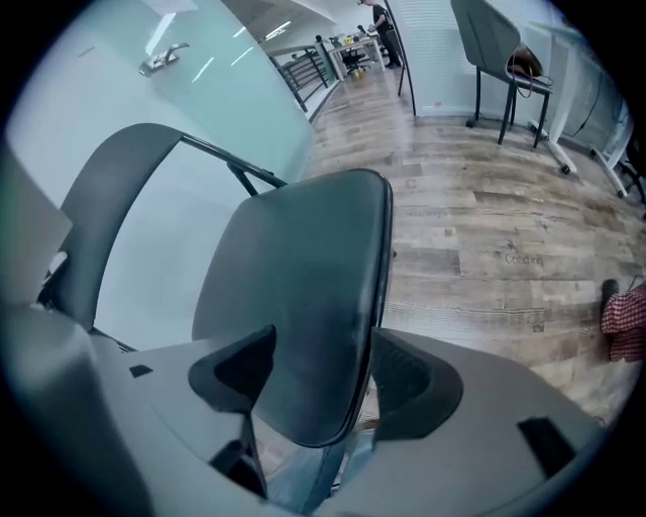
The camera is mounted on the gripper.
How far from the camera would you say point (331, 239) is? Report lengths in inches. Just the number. 7.6
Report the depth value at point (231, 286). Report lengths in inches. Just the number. 10.1
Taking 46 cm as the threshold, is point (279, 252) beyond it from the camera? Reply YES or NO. NO
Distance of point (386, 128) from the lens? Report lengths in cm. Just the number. 88.2
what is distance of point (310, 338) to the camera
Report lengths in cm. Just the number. 15.5
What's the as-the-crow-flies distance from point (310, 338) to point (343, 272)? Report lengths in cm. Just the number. 8.3
